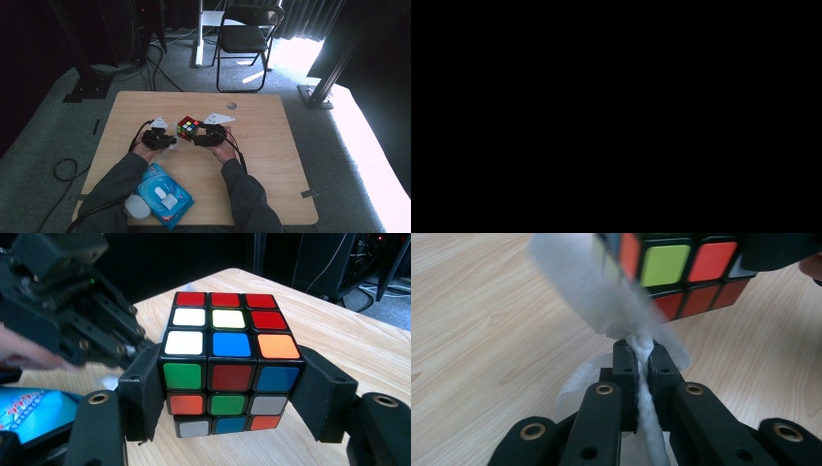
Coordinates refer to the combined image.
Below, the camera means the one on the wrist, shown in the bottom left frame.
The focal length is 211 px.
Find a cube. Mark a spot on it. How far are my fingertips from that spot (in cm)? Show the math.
Where the fingertips would meet: pixel (221, 365), depth ≈ 11.2 cm
Cube: pixel (228, 353), depth ≈ 7.4 cm
Ahead = object depth − fingertip depth = 7.4 − 11.2 = -3.8 cm
Right of the fingertips ≈ -0.1 cm
Down from the fingertips ≈ -0.7 cm
Distance = √(ahead² + right² + down²) = √((-3.8)² + (-0.1)² + (-0.7)²) = 3.9 cm
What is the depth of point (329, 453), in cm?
18.9
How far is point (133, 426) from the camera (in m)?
0.07
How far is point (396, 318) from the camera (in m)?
1.29
